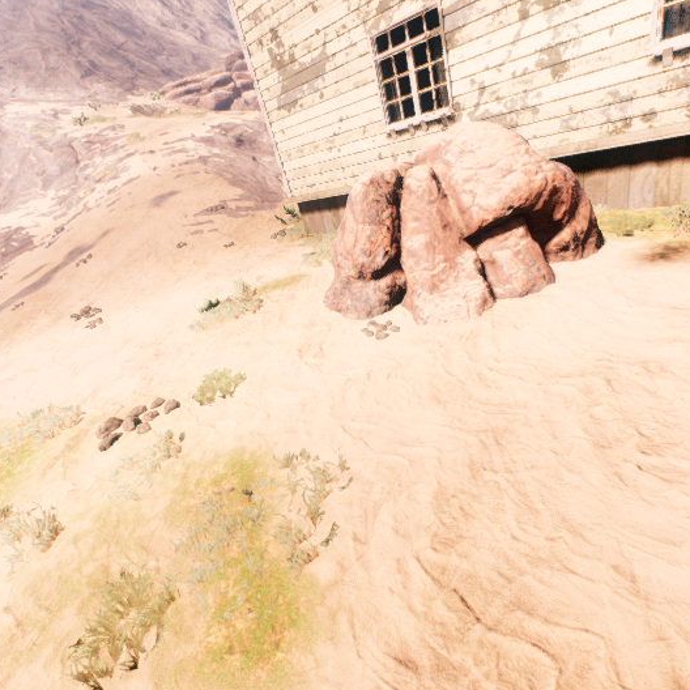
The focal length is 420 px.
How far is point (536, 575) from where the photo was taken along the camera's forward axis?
210cm

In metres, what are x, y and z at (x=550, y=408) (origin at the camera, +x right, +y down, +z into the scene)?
(1.49, 0.47, 3.14)

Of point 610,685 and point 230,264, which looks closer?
point 610,685

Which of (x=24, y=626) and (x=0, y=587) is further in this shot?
(x=0, y=587)

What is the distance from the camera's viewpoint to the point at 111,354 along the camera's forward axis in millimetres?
6913

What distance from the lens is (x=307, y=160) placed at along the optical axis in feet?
32.0

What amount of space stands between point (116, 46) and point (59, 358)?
43.6m

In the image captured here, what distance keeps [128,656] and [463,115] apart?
8.02 metres

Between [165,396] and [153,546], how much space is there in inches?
93.6

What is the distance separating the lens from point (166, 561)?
2721 millimetres

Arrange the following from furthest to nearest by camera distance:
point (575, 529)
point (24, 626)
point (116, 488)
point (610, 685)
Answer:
point (116, 488) > point (24, 626) > point (575, 529) > point (610, 685)

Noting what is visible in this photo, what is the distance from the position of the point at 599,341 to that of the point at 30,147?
3137 centimetres

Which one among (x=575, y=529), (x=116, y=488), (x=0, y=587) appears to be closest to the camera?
(x=575, y=529)

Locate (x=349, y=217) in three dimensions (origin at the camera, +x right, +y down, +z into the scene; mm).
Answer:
(39, -1570, 5300)

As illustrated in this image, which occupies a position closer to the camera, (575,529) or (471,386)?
(575,529)

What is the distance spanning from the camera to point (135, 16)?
4474cm

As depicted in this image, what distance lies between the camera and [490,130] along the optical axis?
540 centimetres

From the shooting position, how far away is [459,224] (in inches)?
201

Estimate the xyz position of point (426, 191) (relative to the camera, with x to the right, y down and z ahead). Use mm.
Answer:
(944, -1794, 5093)

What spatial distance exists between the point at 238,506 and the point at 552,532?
205cm

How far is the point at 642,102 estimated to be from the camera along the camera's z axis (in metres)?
5.72

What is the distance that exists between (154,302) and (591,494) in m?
9.17

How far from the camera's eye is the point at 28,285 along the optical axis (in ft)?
46.1
